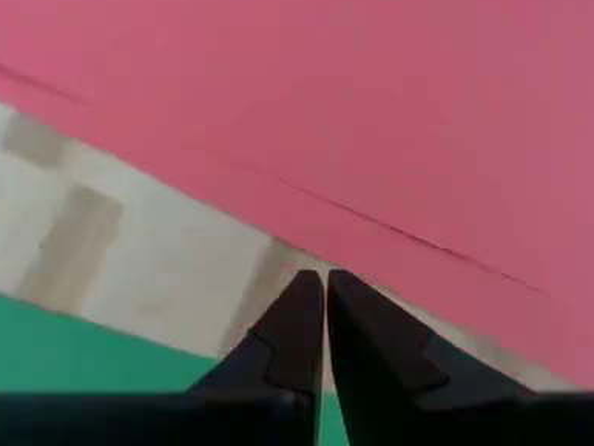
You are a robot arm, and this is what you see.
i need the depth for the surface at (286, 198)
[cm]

~15.2 cm

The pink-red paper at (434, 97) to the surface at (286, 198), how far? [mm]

~57 mm

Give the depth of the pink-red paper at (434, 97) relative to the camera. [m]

~0.158 m

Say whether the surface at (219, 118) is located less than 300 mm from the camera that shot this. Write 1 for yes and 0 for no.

1

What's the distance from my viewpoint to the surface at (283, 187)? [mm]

~152 mm

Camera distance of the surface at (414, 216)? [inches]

~6.1 in

